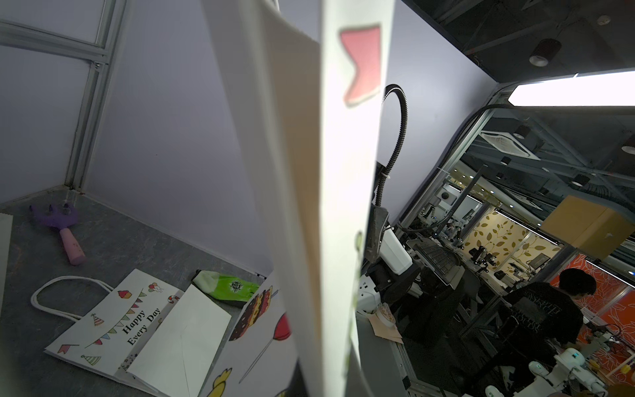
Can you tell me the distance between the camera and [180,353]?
1.573 feet

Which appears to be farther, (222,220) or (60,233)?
(222,220)

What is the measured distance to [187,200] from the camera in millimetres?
735

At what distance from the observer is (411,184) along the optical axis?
78.2cm

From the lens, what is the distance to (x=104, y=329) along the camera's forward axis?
454 mm

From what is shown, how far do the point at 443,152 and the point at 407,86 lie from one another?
0.24 m

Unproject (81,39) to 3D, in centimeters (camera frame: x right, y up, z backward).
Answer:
(-58.3, 35.6, -54.1)

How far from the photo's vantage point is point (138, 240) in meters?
0.66

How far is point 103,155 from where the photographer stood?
0.68 metres

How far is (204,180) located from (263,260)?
333mm

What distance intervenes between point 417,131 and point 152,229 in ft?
2.97

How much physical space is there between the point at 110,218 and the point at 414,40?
1021 mm

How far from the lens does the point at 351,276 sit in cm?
7.2

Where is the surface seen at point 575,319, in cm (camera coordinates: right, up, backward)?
(190.6, -86.4, -165.8)

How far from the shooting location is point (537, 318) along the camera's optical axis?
5.684 ft

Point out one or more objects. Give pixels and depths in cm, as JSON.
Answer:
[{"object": "purple rake-like toy", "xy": [58, 223], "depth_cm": 55.1}]

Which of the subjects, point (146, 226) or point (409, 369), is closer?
point (146, 226)

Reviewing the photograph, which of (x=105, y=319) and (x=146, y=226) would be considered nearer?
(x=105, y=319)
